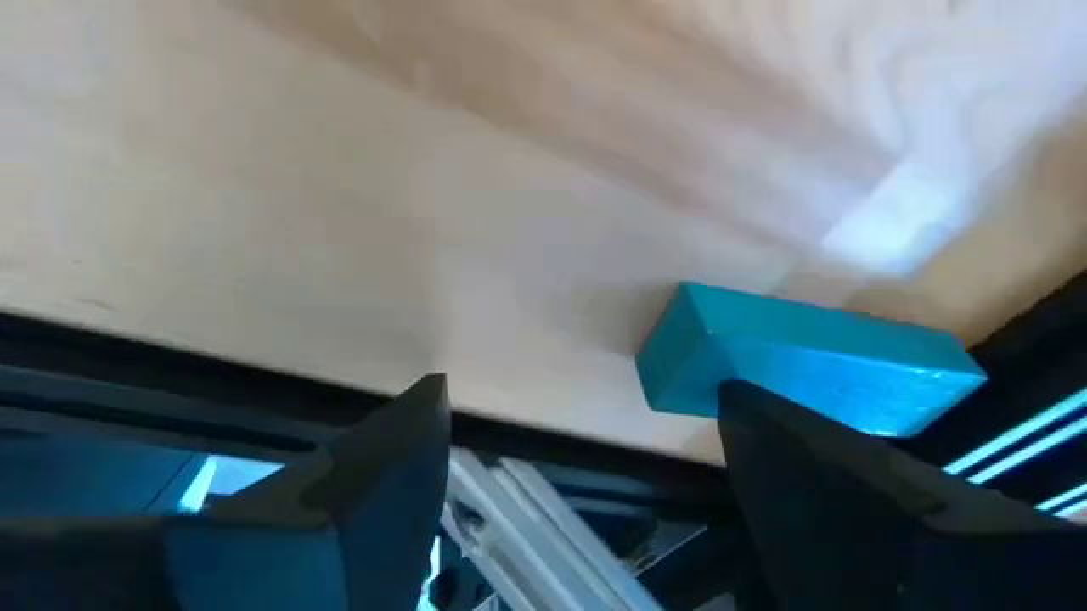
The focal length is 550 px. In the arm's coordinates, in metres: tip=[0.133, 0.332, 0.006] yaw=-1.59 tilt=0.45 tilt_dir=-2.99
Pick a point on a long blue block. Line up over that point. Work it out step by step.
Long blue block: at (877, 372)
Spot straight below the gripper: (590, 365)
Offset right in the image ≈ 0.055 m
Offset up in the image ≈ 0.005 m
Image right, in the arm's axes = (cos(yaw), sin(yaw)) = (cos(-1.59), sin(-1.59)) = (-0.019, -1.000)
Image up, in the arm's axes = (-sin(yaw), cos(yaw)) = (1.000, -0.019)
Move = offset right × image right + offset up × image up = 0.055 × (-0.019, -1.000) + 0.005 × (1.000, -0.019) = (0.004, -0.055) m
Target = tip + move = (0.133, 0.332) + (0.004, -0.055) = (0.137, 0.277) m
Distance to move = √(0.004² + (-0.055)²) = 0.055 m
Already lined up (within 0.02 m)? 0.055 ≥ 0.02, so no
